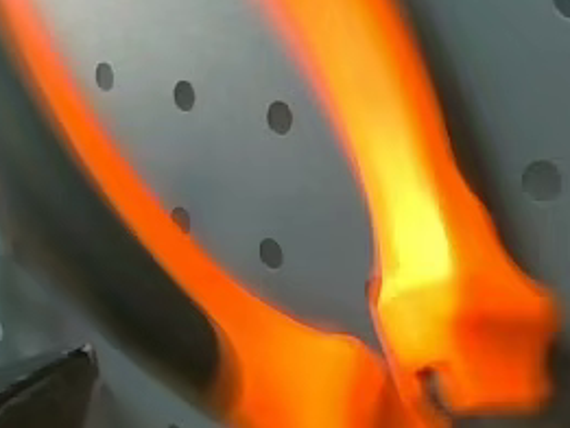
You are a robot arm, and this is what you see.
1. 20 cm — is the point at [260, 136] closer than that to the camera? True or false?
True.
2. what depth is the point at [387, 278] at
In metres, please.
Estimated at 0.112 m.
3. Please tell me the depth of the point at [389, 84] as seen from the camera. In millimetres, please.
The depth is 118 mm.
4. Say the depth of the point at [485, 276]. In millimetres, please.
About 109 mm.
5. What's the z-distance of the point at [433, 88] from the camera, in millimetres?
124 mm or so.
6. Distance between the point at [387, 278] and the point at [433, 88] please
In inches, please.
Close to 1.2 in.
